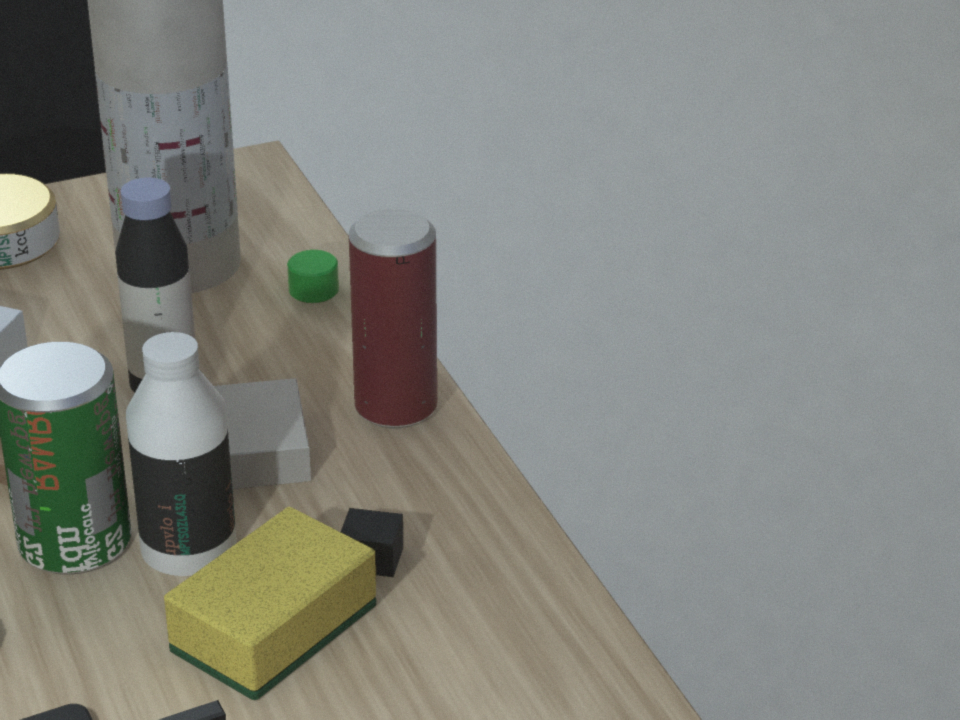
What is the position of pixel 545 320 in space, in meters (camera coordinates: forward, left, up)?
(2.589, -0.082, 0.050)

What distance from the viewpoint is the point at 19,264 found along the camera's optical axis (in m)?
1.460

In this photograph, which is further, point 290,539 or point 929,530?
point 929,530

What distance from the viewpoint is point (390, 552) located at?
1.174m

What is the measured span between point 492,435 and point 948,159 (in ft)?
5.923

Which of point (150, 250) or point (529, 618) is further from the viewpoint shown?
point (150, 250)

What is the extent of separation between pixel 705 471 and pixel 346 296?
0.975 metres

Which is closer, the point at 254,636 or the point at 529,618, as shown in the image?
the point at 254,636

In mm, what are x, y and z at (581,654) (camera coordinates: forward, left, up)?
(1131, -56, -161)

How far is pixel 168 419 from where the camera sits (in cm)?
112.9

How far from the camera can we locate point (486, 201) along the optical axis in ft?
9.313

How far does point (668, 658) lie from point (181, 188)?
0.888 m

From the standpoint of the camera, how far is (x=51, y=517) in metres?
1.156

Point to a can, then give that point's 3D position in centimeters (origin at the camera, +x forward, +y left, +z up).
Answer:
(64, 457), at (113.4, 22.8, -5.4)

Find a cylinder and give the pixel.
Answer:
[313, 276]

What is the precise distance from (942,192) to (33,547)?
1.944 meters

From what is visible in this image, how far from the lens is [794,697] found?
2.026 m

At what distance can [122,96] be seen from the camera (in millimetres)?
1356

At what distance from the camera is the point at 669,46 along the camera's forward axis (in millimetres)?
3251
